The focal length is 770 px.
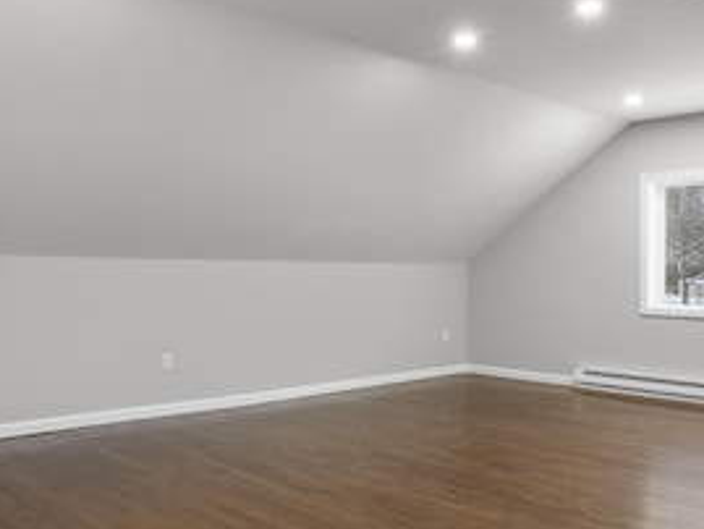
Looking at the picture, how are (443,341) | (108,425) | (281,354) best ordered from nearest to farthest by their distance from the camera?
(108,425), (281,354), (443,341)

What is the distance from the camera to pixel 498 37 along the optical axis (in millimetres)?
4658

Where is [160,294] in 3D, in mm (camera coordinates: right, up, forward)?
(-1460, -233, 5930)

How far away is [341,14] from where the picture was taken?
4.25m

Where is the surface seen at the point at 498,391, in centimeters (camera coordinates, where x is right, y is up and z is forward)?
(138, -119, 713)

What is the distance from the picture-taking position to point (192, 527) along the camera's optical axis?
3.46 metres

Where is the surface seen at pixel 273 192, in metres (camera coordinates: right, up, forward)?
(-0.58, 0.54, 5.76)

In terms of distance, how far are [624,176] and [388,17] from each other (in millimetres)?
3714

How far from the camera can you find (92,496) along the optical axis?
391 cm

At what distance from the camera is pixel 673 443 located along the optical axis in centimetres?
499

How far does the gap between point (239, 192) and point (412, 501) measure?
8.89 ft

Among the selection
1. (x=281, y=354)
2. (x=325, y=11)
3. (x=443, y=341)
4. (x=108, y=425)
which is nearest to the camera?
(x=325, y=11)

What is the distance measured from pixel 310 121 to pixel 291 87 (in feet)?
1.33

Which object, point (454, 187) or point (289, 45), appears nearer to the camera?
point (289, 45)

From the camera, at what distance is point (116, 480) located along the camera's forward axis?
419 cm

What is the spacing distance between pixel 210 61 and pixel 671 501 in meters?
3.45

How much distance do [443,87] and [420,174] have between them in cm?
100

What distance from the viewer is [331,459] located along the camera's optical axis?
465cm

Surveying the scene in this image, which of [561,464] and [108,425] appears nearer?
[561,464]

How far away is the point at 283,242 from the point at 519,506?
10.9ft

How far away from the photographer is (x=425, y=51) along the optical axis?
16.2 ft

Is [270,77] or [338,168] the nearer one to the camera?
[270,77]

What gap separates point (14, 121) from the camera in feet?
14.2
